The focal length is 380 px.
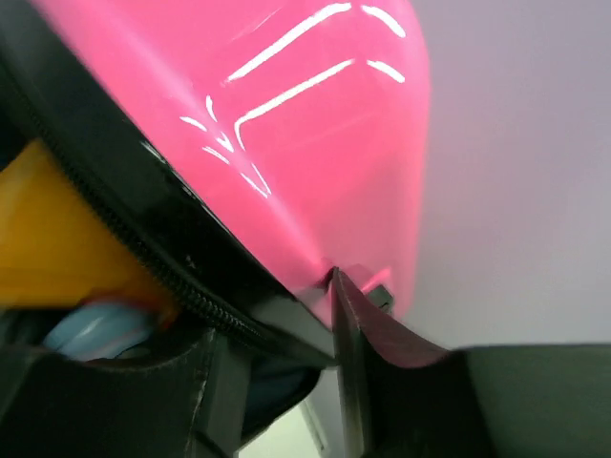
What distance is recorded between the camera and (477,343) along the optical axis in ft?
0.255

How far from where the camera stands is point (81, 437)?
0.205 feet

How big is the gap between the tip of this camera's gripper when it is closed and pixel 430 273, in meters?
0.378

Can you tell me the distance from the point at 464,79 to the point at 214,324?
0.406 meters

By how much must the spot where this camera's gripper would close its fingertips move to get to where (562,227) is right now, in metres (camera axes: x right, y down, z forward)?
(0.274, -0.024, 0.244)

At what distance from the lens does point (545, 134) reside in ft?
1.244

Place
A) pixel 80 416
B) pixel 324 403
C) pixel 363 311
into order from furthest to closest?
pixel 324 403 > pixel 363 311 > pixel 80 416

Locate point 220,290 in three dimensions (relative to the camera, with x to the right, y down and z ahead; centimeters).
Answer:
(-2.5, 1.7, 10.6)

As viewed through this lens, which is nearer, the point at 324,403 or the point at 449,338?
the point at 449,338

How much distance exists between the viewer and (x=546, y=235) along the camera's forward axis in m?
0.404

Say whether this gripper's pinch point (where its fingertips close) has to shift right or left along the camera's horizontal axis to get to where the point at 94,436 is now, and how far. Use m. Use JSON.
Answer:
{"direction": "left", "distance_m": 0.032}

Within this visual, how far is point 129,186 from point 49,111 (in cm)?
2.4

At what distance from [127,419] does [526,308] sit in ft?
1.542

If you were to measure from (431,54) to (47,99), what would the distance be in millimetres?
422

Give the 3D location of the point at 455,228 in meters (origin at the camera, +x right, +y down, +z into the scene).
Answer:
(0.181, -0.004, 0.458)

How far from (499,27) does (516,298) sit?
298 millimetres

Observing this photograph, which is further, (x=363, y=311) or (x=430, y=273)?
(x=430, y=273)

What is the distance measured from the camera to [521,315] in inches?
17.47

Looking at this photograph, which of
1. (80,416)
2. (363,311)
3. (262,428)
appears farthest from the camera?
(262,428)

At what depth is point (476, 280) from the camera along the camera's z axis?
46.3 cm

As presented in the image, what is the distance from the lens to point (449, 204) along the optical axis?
1.487 feet

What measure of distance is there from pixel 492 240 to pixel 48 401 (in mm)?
463

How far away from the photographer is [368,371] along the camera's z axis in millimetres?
80

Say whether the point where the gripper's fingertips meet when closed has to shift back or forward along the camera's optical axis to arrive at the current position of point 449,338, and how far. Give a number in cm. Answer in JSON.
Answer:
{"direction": "back", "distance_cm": 6.7}

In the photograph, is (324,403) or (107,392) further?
(324,403)

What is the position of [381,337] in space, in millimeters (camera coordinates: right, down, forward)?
(17, 24, 85)

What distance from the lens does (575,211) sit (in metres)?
0.383
